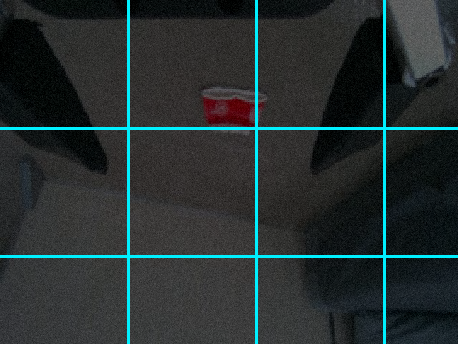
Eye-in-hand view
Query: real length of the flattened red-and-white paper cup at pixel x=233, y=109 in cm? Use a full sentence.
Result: The estimate for the length of the flattened red-and-white paper cup at pixel x=233, y=109 is 15.6cm.
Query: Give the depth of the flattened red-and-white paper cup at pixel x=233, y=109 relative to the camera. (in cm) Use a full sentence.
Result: The flattened red-and-white paper cup at pixel x=233, y=109 is at a depth of 62.3cm.
